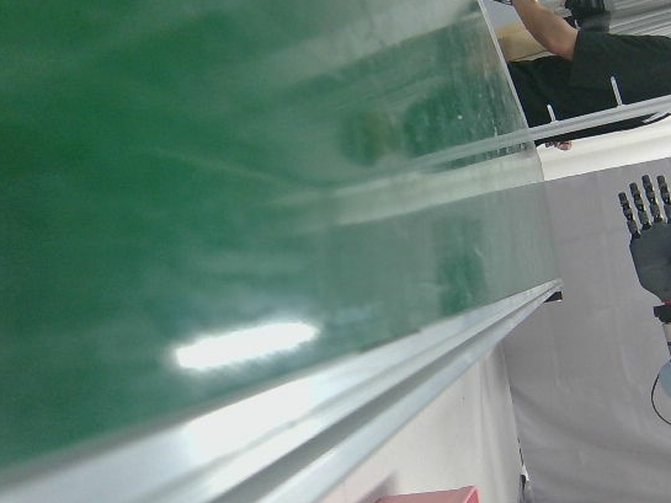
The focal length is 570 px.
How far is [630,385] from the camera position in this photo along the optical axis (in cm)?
147.5

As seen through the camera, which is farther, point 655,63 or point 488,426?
point 655,63

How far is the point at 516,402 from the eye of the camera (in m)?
1.597

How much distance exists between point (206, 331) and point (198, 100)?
0.033 meters

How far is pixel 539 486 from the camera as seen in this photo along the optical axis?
1.561m

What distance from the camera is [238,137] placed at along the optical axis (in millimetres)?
89

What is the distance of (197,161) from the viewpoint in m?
0.078

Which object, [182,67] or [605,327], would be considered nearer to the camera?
[182,67]

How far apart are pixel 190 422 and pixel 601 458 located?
1.693m

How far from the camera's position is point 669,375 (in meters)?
1.019

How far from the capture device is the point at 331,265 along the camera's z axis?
11.1cm

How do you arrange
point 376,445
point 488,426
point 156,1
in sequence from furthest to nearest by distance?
point 488,426 → point 376,445 → point 156,1

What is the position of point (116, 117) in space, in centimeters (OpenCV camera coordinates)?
(-2.6, -1.6, 6.8)

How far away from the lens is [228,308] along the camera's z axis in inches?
3.11

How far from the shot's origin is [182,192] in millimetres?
75

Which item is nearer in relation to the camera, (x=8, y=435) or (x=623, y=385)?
(x=8, y=435)

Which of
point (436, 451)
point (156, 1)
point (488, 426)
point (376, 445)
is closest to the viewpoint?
point (156, 1)

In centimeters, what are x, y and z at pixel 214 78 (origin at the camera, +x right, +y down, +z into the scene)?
(-1.8, -2.6, 8.6)

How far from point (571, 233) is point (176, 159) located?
160.0 cm

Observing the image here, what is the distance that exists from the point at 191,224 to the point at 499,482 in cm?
132.3

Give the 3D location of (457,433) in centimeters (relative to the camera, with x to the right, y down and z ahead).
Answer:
(21.0, 31.4, 98.0)

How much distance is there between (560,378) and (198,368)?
1.639 m

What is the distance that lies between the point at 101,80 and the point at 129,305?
26mm
